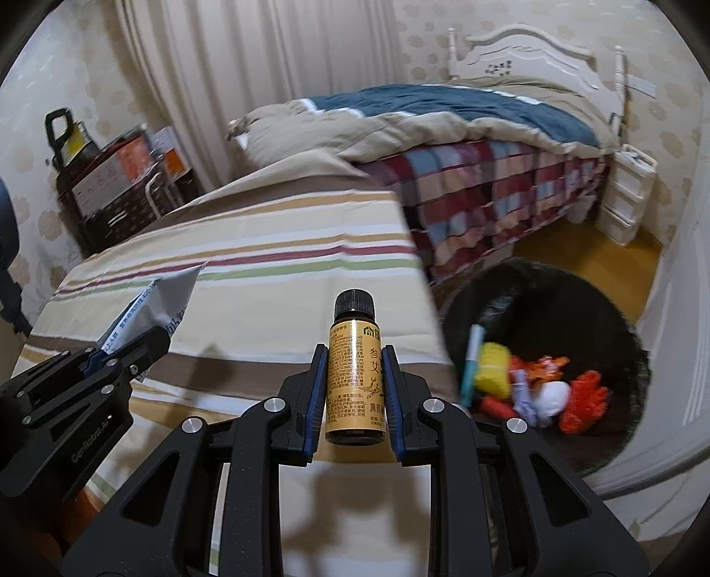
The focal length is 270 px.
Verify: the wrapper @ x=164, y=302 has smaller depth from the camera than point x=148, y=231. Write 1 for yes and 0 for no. 1
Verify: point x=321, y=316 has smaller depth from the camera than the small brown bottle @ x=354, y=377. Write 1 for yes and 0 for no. 0
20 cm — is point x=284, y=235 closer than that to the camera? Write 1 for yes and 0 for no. 0
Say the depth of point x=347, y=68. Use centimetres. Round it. 168 cm
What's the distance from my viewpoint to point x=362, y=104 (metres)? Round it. 0.84 m
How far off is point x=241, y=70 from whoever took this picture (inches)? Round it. 52 in
